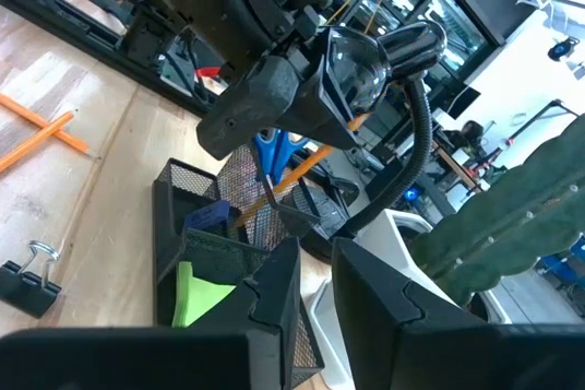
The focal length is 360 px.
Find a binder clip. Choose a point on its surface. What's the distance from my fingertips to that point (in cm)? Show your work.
Where the fingertips would meet: pixel (322, 254), depth ~ 10.9 cm
Binder clip: pixel (18, 287), depth ~ 19.9 cm
Ahead = object depth - fingertip depth = 19.9 - 10.9 = 9.0 cm
Right of the fingertips ~ -16.4 cm
Down from the fingertips ~ 3.5 cm
Distance = sqrt(ahead**2 + right**2 + down**2) = sqrt(9.0**2 + (-16.4)**2 + 3.5**2) = 19.0 cm
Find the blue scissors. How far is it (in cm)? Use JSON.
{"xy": [276, 146], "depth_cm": 34.9}
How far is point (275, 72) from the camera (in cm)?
16.7
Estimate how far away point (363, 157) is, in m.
3.903
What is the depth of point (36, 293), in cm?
20.1
